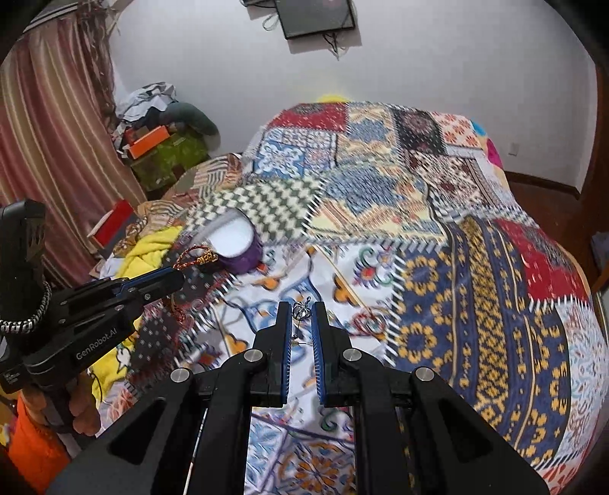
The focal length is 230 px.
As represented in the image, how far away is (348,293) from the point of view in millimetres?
240

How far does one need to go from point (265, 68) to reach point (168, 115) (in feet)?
2.254

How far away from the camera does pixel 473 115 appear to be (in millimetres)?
944

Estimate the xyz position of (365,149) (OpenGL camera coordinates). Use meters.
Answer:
(0.169, 0.253, -0.524)

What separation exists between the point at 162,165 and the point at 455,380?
1.682 m

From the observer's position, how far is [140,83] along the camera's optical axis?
4.013ft

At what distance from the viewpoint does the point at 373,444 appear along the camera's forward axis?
40mm

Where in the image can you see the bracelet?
(196,259)

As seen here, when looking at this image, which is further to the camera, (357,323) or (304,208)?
(304,208)

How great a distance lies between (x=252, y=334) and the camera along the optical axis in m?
0.228

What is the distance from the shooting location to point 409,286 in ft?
0.716

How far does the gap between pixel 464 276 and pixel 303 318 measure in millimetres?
179

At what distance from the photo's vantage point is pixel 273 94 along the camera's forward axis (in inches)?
48.98

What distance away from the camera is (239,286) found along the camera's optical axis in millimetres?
279

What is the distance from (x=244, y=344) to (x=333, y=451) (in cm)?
13.5

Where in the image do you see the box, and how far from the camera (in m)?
(244, 244), 0.298 m

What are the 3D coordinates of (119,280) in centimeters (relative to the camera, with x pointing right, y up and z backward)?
(-15.4, -2.5, -16.0)

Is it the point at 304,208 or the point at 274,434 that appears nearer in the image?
the point at 274,434

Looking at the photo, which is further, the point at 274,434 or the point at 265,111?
the point at 265,111
